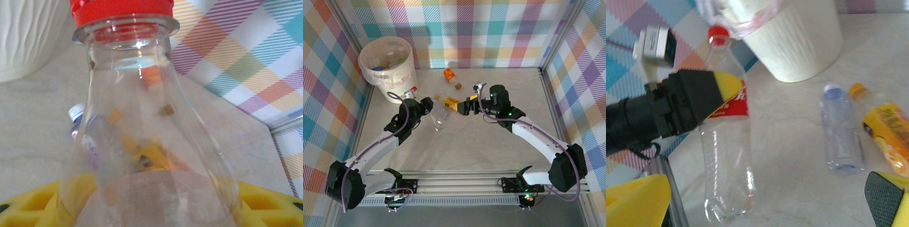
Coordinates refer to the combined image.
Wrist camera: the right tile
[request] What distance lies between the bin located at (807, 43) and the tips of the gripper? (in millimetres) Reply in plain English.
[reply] Straight-line range from the fingertips to the bin located at (807, 43): 396 mm.
